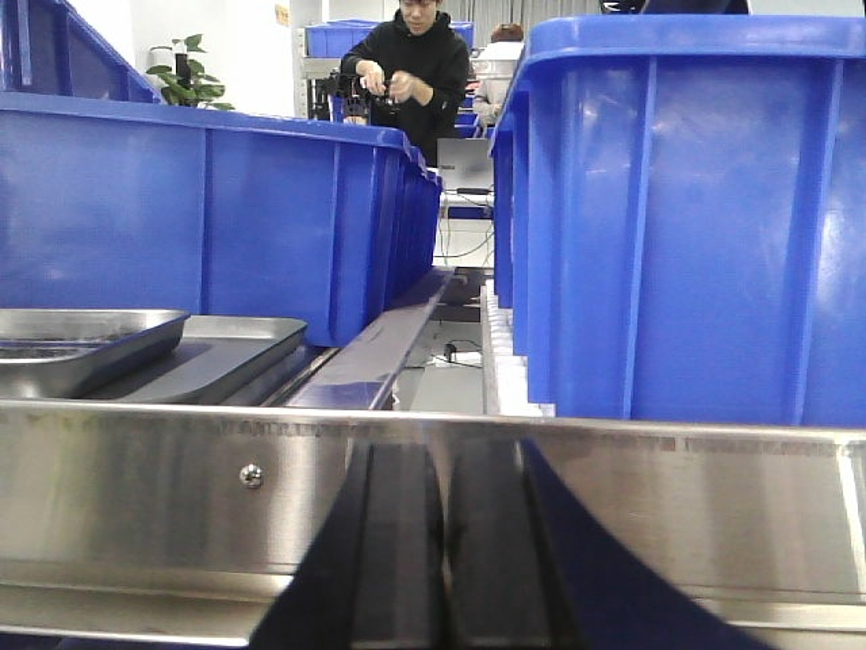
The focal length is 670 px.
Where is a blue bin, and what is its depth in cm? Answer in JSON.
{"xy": [217, 215], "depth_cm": 52.9}
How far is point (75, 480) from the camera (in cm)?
26.8
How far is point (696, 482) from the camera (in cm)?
26.0
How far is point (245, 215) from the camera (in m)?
0.529
